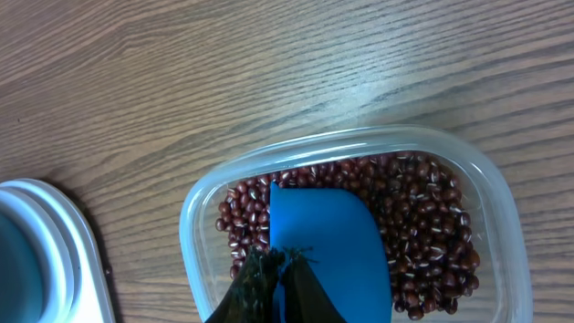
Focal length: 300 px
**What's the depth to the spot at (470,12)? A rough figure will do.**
7 in

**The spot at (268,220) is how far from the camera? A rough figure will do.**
7 in

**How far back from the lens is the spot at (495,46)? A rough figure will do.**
7 in

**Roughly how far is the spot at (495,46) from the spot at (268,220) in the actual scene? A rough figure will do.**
6 in

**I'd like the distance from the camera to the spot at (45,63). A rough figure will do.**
11 in

